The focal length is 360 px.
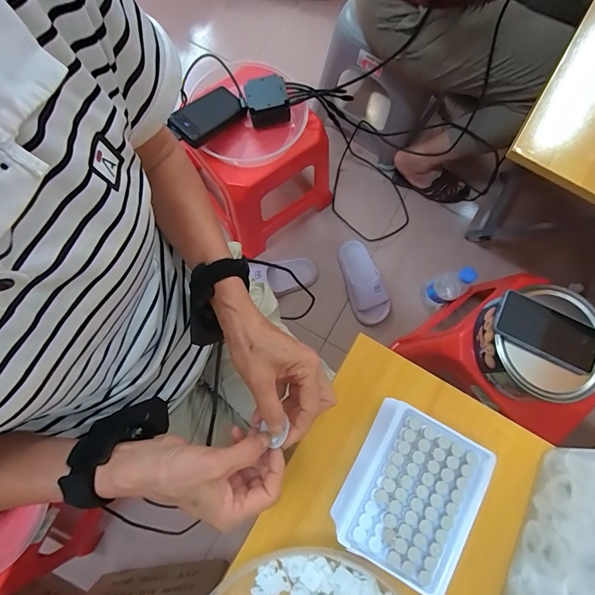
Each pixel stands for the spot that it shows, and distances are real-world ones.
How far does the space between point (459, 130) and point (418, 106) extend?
0.346 ft

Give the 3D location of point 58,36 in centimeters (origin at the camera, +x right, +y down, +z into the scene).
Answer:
(-12.5, -13.6, 18.6)

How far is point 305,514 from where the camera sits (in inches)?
14.20

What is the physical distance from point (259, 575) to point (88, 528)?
659 millimetres

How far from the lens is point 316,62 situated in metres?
1.064

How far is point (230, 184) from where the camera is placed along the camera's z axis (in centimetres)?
69.3

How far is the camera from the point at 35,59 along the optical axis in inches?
6.84

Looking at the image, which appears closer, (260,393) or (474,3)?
(260,393)

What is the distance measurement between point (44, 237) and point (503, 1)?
784 millimetres

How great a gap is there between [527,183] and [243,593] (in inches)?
42.77

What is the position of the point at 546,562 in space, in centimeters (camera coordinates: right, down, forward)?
(22.0, 23.4, 31.5)

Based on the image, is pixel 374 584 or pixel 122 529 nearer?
pixel 374 584

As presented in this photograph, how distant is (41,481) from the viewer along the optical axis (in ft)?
0.909

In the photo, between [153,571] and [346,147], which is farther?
[346,147]

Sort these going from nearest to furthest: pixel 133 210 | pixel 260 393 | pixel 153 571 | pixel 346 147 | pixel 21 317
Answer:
pixel 21 317, pixel 133 210, pixel 260 393, pixel 153 571, pixel 346 147

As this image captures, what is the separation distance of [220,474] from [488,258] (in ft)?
3.079

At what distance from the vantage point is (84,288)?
0.794 feet

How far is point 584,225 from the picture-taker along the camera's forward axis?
76.4 cm

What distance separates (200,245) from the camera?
1.088 feet

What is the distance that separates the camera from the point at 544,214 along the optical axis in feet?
3.071

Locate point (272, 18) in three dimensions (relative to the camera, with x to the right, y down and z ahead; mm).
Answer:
(-74, -833, 1062)

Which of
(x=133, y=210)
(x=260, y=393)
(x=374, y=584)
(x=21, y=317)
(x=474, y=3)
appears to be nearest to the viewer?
(x=21, y=317)

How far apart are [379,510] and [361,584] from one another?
0.298 feet
